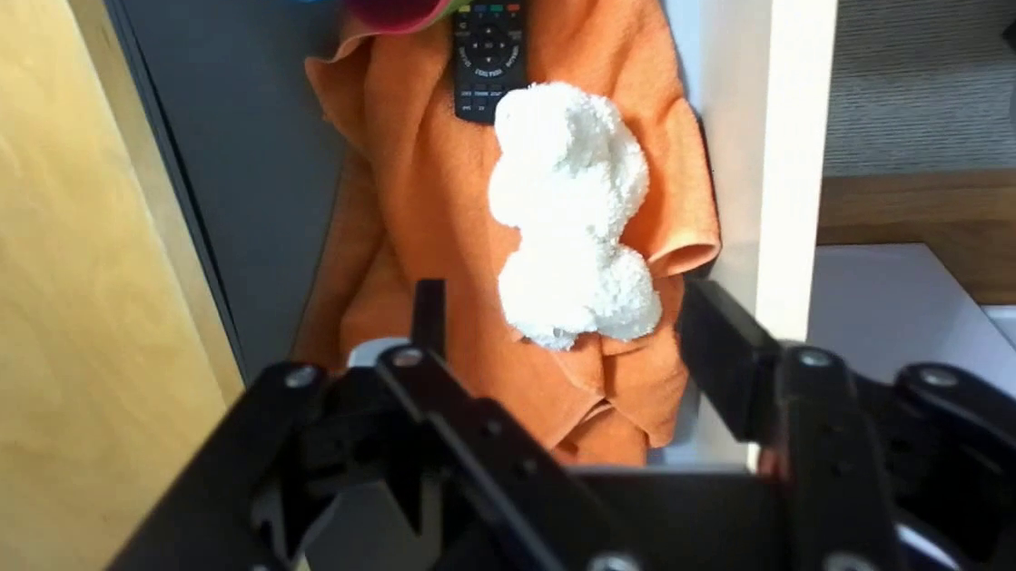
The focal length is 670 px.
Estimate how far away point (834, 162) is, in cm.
111.1
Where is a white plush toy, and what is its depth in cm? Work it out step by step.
Location: (572, 217)
Edges: (558, 83), (582, 333)
Size in pixels = √((582 − 558)² + (333 − 83)²) = 251 px
True size ≈ 15.0 cm
Depth = focal length × true size ÷ size in pixels = 670 × 15.0 ÷ 251 = 40.0 cm
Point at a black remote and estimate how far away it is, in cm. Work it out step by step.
Location: (490, 54)
Edges: (452, 21), (524, 20)
Size in pixels = √((524 − 452)² + (21 − 20)²) = 72 px
True size ≈ 4.5 cm
Depth = focal length × true size ÷ size in pixels = 670 × 4.5 ÷ 72 = 41.9 cm
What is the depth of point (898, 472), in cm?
11.5
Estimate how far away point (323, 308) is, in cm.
47.6
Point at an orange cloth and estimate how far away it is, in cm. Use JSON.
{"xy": [436, 217], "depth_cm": 46.1}
